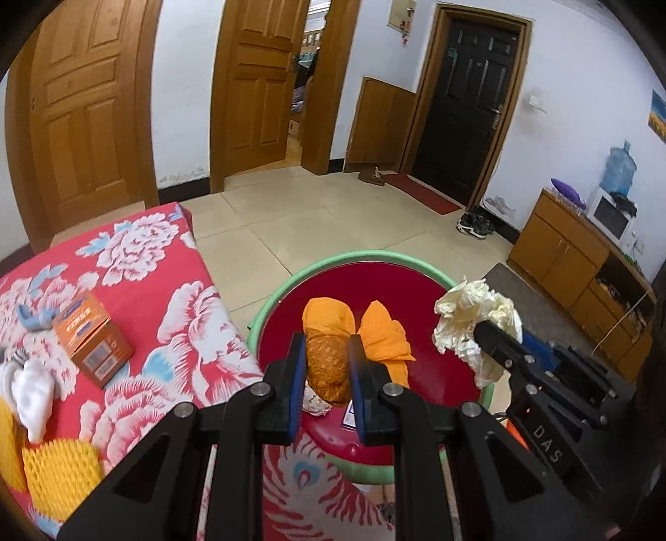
Operator: Tell me the distance from the camera to pixel (x=148, y=411).
Robot: 118 mm
Operator: Let me know the depth of pixel (x=438, y=179).
Robot: 2230 mm
Operator: At what distance from the camera does pixel (x=221, y=316) appear?
Robot: 189 mm
Operator: depth of pixel (x=416, y=75)
Robot: 1747 mm
Operator: Now find how far pixel (x=416, y=75) is from pixel (x=221, y=316).
Robot: 2609 mm
Operator: Tell me how far it is between pixel (x=475, y=408) and pixel (x=341, y=142).
Robot: 2156 mm
